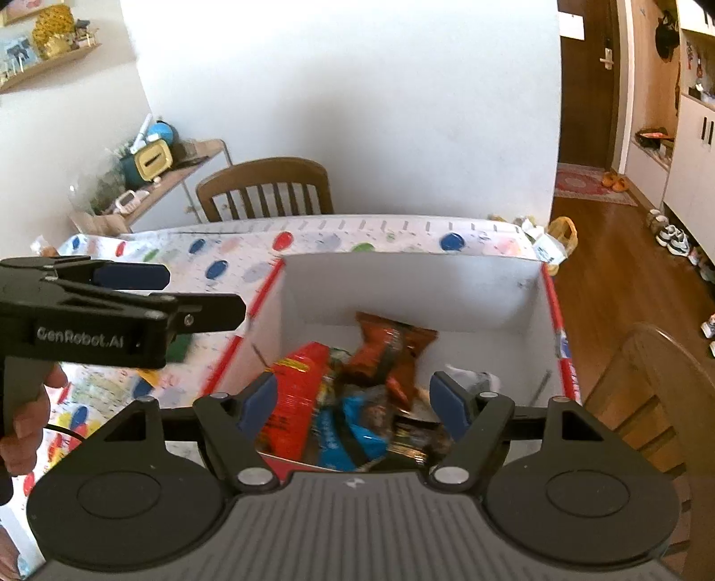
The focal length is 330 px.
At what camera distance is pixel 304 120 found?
3.503ft

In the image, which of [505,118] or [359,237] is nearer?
[359,237]

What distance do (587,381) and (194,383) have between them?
1.267 meters

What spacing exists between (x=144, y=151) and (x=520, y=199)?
139.9cm

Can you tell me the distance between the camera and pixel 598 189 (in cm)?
189.8

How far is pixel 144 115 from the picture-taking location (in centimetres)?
106.6

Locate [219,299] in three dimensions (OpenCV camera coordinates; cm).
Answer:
(-6.1, 0.0, 14.3)

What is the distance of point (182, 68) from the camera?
95.5 centimetres

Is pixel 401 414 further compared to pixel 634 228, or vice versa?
pixel 634 228

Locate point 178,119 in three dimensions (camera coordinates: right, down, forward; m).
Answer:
(-0.740, -0.757, 1.126)

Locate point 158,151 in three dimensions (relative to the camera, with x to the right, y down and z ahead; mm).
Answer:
(-737, -557, 1016)

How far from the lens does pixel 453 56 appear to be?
80.1 cm

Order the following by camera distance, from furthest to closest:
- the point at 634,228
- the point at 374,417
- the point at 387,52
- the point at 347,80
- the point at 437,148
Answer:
the point at 634,228 → the point at 437,148 → the point at 347,80 → the point at 387,52 → the point at 374,417

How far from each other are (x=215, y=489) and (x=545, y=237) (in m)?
1.179

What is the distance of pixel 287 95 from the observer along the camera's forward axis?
101.0 cm

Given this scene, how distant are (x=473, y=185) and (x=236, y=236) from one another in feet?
2.857

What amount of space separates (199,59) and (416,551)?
56.15 inches

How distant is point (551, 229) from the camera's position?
1.076 metres

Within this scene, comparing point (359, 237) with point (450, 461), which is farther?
point (359, 237)

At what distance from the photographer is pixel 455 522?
0.142 feet

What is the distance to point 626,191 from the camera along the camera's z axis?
1843 millimetres

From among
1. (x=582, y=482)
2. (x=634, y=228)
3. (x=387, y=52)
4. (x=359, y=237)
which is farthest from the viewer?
(x=634, y=228)

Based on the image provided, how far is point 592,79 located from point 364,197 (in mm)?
2182
